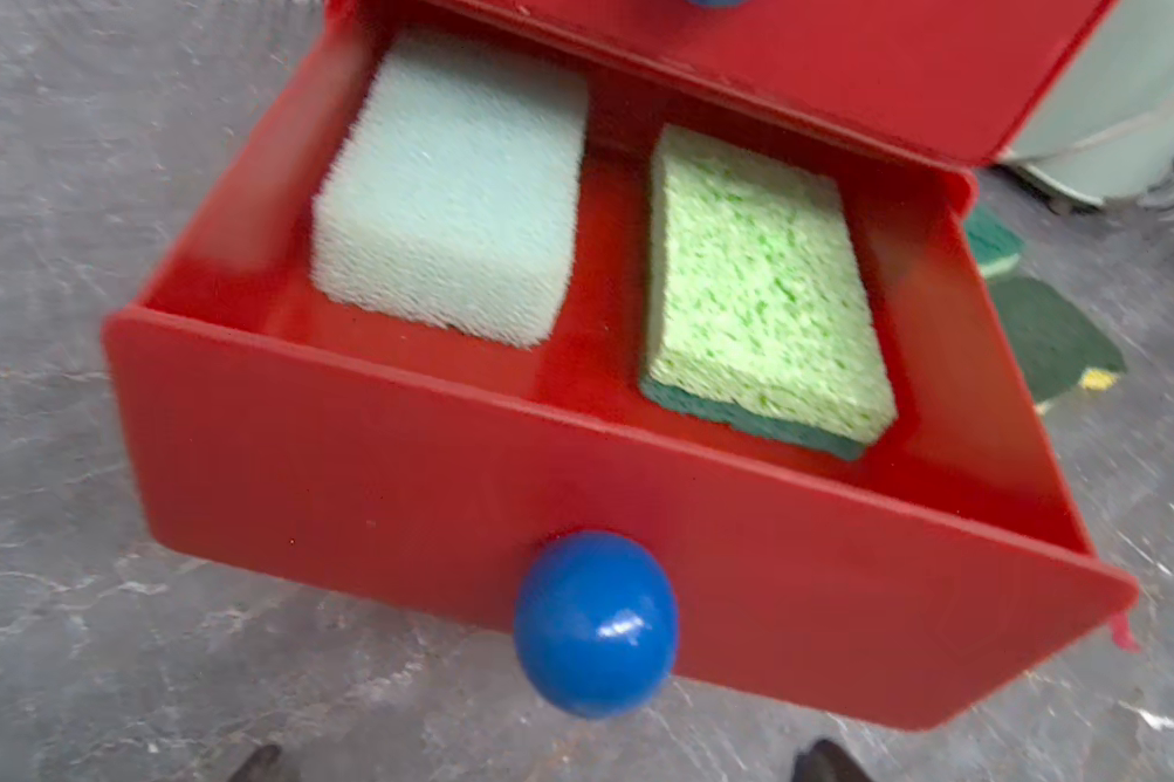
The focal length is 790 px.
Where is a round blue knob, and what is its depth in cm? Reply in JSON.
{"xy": [599, 594], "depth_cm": 13.4}
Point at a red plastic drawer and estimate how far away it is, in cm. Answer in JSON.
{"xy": [357, 452], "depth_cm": 14.0}
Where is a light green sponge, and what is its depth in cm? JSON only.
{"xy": [763, 359], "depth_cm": 22.2}
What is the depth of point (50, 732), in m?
0.206
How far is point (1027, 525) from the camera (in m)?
0.168
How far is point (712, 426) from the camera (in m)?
0.230
